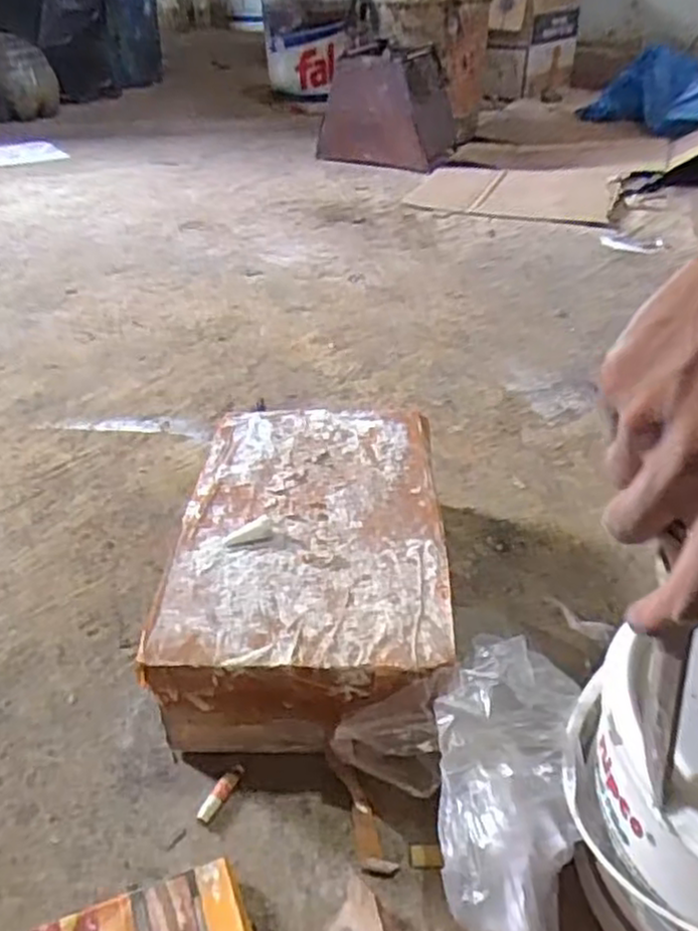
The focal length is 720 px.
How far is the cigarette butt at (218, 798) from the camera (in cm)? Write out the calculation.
Edges: (236, 770), (199, 823)
True span ~ 3.8 cm
Apparent span = sqrt((236 - 199)**2 + (823 - 770)**2) = 65 px
Depth = focal length * true span / apparent span = 720 * 3.8 / 65 = 42.1 cm
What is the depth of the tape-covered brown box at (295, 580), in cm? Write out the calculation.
Edges: (295, 409), (295, 752)
True span ~ 25.0 cm
Apparent span = 752 - 409 = 343 px
Depth = focal length * true span / apparent span = 720 * 25.0 / 343 = 52.5 cm
